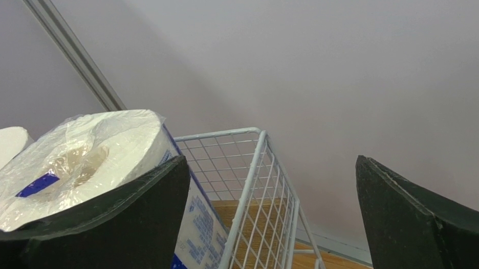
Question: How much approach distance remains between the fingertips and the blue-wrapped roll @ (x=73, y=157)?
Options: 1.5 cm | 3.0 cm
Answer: 1.5 cm

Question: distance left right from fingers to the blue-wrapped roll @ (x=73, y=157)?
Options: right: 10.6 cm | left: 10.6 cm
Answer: left: 10.6 cm

